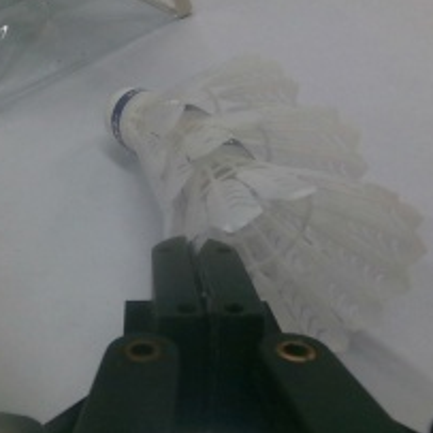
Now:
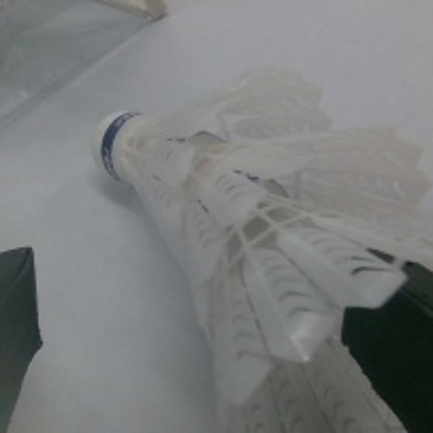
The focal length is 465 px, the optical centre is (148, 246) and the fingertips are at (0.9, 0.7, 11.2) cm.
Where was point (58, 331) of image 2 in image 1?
[51, 258]
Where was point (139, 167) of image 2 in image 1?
[140, 128]
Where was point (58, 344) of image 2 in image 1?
[49, 268]
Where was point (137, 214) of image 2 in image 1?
[133, 173]
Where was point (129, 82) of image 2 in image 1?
[147, 67]
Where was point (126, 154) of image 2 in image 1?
[132, 120]
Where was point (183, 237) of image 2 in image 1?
[165, 176]
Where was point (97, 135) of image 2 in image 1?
[110, 104]
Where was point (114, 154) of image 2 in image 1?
[122, 120]
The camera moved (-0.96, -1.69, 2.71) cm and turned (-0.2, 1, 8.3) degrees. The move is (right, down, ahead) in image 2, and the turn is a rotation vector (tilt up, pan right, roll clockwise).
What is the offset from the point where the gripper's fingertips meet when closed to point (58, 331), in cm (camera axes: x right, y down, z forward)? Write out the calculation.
Match in image 1: (51, 258)
Lens distortion: small
With the camera's turn undone = (51, 258) rotated by (0.2, -1, -8.3) degrees = (45, 271)
Shift in y = 271 - 331 = -60 px
Pixels from centre = 271 - 246 = 25 px
Depth = (focal length × move down - pixels from centre × move ahead) / shift = (465 × (-1.69) - 25 × 2.71) / (-60) = (-785.85 - 67.75) / (-60) = -853.6 / (-60) = 14.2 cm
Right of the camera = (x - centre x) × depth / focal length = (58 - 148) × 14.2 / 465 = -2.7 cm
Down from the camera = (y - centre y) × depth / focal length = (331 - 246) × 14.2 / 465 = 2.6 cm
From the fingertips = (right, down, depth) - fingertips = (-2.7, 2.6, 14.2) - (0.9, 0.7, 11.2) = (-3.6, 1.9, 3.0) cm
Between the fingers? no
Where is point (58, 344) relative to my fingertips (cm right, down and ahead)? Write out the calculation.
Match in image 1: (49, 268)
Lens distortion: small
With the camera's turn undone = (49, 268) rotated by (0.2, -1, -8.3) degrees = (45, 281)
Shift in y = 281 - 344 = -63 px
Pixels from centre = 281 - 246 = 35 px
Depth = (focal length × move down - pixels from centre × move ahead) / shift = (465 × (-1.69) - 35 × 2.71) / (-63) = (-785.85 - 94.85) / (-63) = -880.7 / (-63) = 14.0 cm
Right of the camera = (x - centre x) × depth / focal length = (58 - 148) × 14.0 / 465 = -2.7 cm
Down from the camera = (y - centre y) × depth / focal length = (344 - 246) × 14.0 / 465 = 3.0 cm
From the fingertips = (right, down, depth) - fingertips = (-2.7, 3.0, 14.0) - (0.9, 0.7, 11.2) = (-3.6, 2.3, 2.8) cm
Between the fingers? no
